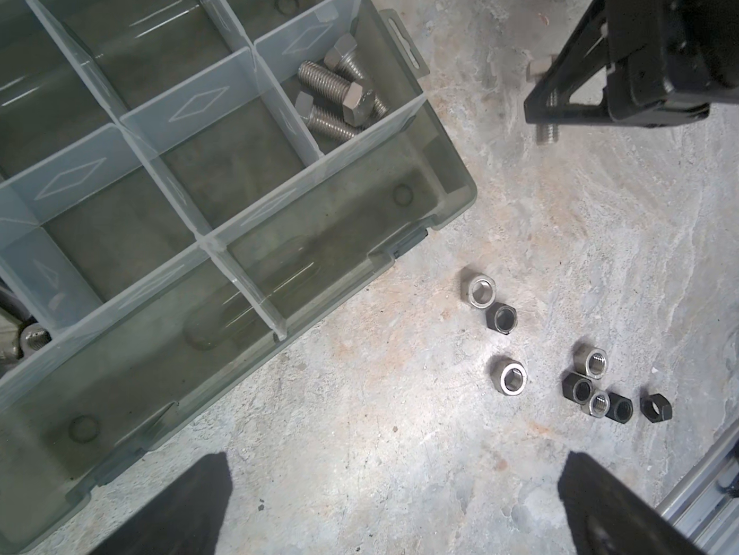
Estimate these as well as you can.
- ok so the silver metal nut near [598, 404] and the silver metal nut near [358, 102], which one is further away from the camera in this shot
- the silver metal nut near [598, 404]
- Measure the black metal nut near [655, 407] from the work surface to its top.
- 2.0 cm
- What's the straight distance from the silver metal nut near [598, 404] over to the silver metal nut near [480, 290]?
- 14.6 cm
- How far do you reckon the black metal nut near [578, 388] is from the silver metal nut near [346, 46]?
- 30.5 cm
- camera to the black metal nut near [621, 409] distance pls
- 31.2 cm
